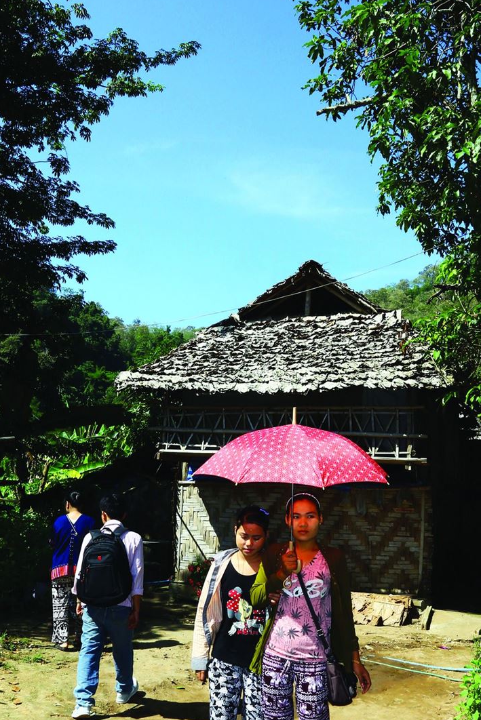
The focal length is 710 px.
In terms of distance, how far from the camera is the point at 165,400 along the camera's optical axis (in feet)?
49.4

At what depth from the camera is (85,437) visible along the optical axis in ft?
65.3

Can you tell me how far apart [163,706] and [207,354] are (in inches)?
364

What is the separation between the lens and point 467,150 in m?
8.84

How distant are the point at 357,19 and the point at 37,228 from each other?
720 cm

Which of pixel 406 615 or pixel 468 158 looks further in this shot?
pixel 406 615

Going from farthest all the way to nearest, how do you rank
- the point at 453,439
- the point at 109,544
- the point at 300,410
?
the point at 453,439 → the point at 300,410 → the point at 109,544

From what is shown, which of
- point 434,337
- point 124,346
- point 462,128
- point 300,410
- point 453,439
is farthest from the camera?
point 124,346

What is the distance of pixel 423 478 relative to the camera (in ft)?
44.5

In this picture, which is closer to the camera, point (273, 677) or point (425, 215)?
point (273, 677)

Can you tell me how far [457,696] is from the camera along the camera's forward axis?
7.80 metres

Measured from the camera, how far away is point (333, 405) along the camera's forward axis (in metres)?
13.9

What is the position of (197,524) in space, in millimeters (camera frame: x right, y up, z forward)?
(-902, -3481, 14745)

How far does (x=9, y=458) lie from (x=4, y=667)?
9684mm

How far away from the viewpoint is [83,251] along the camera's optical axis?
14520 mm

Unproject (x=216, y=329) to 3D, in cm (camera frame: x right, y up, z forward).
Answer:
(-58, 71, 1715)

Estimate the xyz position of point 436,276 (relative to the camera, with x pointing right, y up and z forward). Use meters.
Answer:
(2.89, 1.22, 10.52)

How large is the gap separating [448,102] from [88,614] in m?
8.05

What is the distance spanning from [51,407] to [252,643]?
35.8 ft

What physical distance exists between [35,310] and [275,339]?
515 centimetres

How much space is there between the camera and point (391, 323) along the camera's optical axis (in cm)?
1525

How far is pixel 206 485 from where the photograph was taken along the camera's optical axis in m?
14.7

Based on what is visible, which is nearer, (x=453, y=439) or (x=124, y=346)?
(x=453, y=439)
